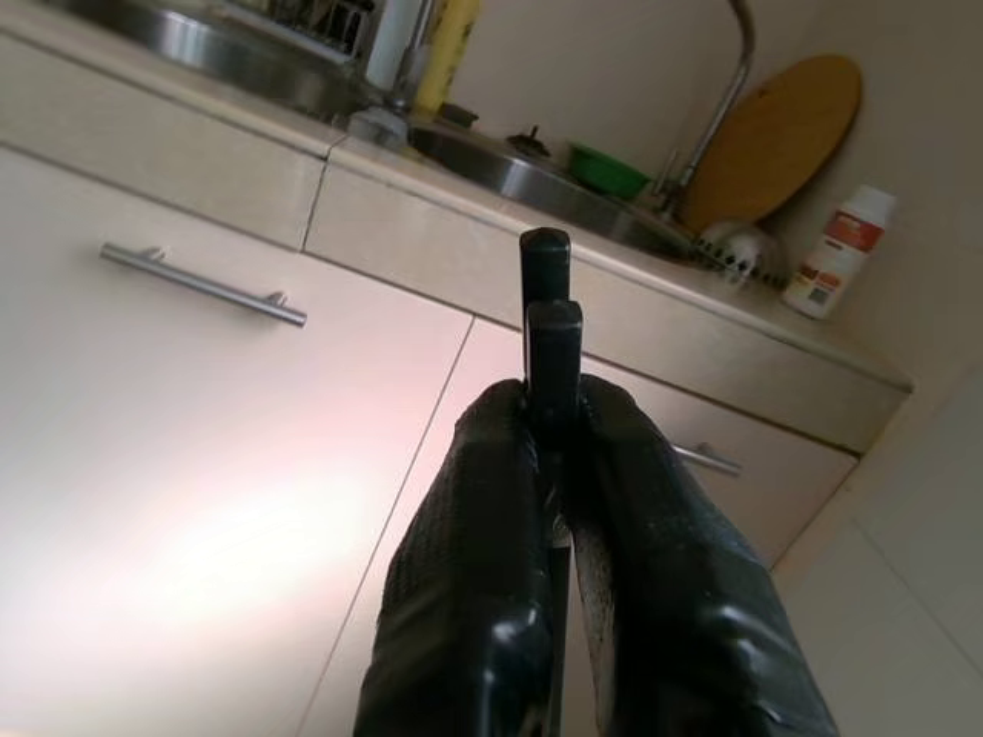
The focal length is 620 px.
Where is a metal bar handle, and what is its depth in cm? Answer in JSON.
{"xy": [148, 261], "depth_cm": 44.3}
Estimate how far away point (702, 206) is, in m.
0.900
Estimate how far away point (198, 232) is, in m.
0.458
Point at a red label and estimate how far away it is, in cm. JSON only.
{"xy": [857, 234], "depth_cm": 60.2}
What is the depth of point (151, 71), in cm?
41.8
